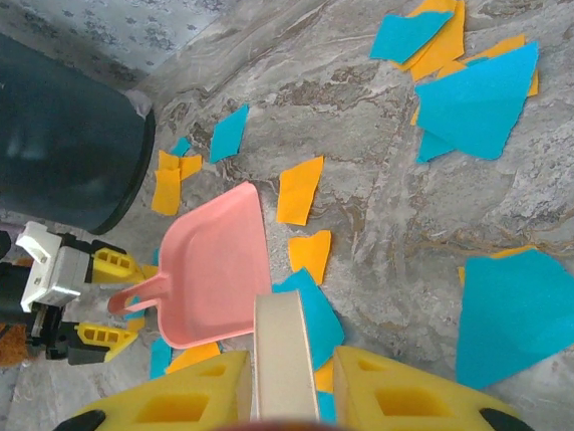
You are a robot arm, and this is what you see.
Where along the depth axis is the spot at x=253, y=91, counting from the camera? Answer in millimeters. Roughly 445 mm from the viewpoint.
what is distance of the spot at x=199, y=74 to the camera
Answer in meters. 0.548 m.
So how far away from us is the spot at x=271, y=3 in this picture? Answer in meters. It's about 0.471 m away.
